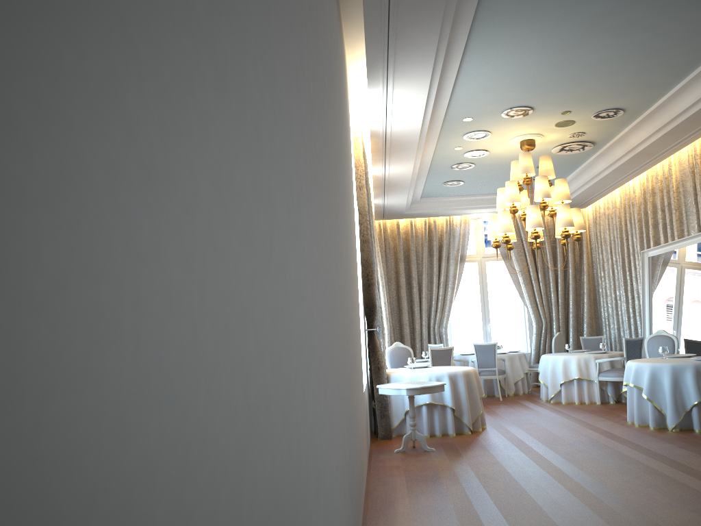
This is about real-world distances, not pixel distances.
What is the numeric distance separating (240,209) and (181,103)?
11.6 inches

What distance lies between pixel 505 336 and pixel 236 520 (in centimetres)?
2079

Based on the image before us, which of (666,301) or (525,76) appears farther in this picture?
(666,301)

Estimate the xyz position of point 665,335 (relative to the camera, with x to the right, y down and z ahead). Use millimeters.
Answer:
(4804, 1103, 9271)

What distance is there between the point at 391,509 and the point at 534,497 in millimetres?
1170

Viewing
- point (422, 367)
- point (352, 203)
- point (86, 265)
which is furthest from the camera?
point (422, 367)

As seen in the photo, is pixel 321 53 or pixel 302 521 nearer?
pixel 302 521

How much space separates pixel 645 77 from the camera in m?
7.39

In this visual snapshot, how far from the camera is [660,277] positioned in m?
10.3

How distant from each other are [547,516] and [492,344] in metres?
7.40

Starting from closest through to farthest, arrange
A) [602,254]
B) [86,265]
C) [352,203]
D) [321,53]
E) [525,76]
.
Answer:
[86,265]
[321,53]
[352,203]
[525,76]
[602,254]

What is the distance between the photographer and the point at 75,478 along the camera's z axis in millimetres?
415

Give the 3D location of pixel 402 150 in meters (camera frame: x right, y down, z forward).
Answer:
(0.77, -1.67, 9.00)

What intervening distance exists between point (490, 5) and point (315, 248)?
4370 millimetres

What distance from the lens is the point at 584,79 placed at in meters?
7.36

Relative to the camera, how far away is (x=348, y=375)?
3714 millimetres

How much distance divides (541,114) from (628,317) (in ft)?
19.2

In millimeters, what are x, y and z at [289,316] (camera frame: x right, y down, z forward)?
(-144, 128, 1444)

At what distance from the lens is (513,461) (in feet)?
20.6

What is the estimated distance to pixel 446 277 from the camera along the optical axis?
569 inches

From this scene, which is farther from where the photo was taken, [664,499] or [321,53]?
[664,499]

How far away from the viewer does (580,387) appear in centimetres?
1060

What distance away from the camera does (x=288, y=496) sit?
129cm
